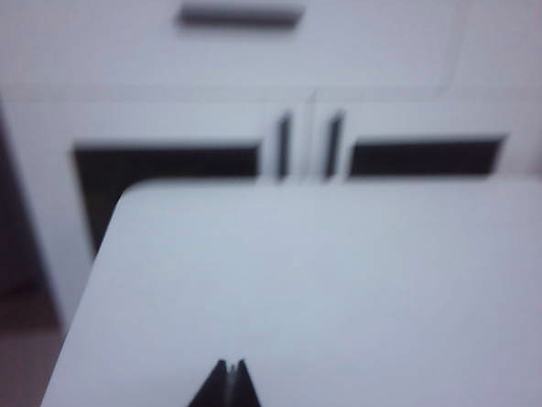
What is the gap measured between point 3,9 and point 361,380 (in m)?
0.522

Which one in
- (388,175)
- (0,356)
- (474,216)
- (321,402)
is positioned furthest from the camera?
(0,356)

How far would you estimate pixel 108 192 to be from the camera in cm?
59.7

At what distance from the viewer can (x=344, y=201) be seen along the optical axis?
1.746 ft

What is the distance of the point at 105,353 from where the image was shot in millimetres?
305

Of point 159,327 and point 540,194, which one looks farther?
point 540,194

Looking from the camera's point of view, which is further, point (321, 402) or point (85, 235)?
point (85, 235)

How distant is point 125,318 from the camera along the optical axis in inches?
13.22

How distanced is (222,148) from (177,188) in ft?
0.308

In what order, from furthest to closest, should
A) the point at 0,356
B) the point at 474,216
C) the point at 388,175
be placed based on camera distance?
the point at 0,356, the point at 388,175, the point at 474,216

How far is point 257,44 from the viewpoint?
1.735ft

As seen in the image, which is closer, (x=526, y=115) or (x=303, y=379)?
(x=303, y=379)

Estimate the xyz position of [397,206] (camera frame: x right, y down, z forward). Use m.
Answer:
(0.161, 0.004, 0.527)

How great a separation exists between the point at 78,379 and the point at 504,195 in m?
0.549

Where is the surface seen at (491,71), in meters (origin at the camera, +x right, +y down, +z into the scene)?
(0.318, -0.190, 0.605)

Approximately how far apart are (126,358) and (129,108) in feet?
1.136

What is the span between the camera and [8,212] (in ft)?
4.467

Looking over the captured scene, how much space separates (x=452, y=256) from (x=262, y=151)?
29.4 cm

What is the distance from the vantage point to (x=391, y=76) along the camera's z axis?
582 mm

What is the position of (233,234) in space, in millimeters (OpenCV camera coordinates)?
(-41, 34, 452)

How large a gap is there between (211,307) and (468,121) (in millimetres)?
503

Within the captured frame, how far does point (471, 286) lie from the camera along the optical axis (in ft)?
1.294

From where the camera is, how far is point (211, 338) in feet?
1.054
